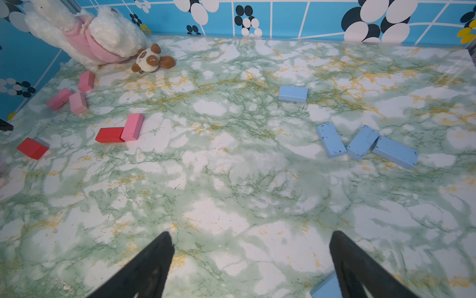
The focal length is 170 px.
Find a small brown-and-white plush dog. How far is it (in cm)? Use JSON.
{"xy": [149, 60], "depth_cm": 43.7}
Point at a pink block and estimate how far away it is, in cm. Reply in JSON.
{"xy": [134, 121], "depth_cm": 37.4}
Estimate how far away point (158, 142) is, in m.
0.357
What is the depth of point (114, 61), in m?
0.469
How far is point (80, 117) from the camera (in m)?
0.415
